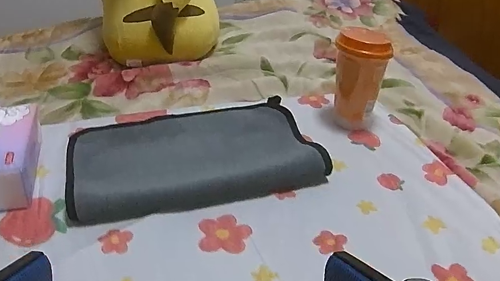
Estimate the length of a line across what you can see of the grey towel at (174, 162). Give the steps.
Real size ≈ 30.2 cm
Endpoints: (66, 181), (305, 141)
Apparent size = √((305 - 66)² + (181 - 141)²) = 242 px
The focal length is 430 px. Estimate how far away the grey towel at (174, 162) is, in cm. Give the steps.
Distance = focal length · real size / apparent size = 430 · 30.2 / 242 = 53.7 cm
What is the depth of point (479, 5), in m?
1.268
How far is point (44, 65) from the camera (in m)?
0.853
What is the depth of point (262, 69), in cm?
78.9
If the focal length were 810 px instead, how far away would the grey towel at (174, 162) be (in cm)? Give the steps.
Distance = focal length · real size / apparent size = 810 · 30.2 / 242 = 101.1 cm
